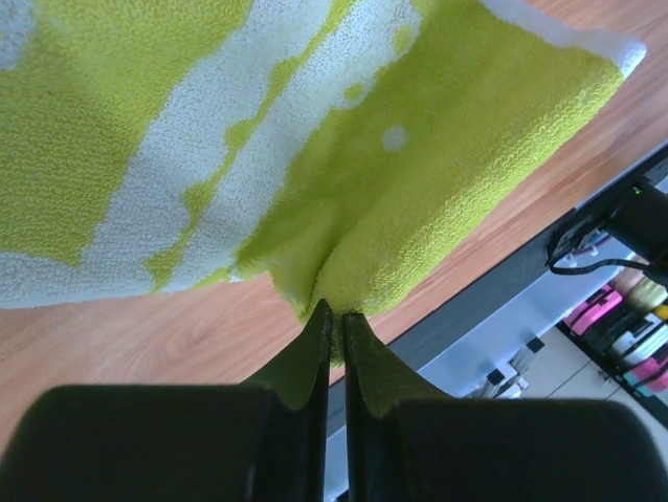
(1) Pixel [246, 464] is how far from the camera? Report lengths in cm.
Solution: 3.0
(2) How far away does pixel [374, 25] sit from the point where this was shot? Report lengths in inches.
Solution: 4.7
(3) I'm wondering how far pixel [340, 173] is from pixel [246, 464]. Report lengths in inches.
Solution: 4.8
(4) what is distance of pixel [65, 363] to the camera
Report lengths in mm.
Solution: 157
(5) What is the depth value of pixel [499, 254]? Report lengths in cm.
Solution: 36.0
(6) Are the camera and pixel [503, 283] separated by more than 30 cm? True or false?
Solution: true
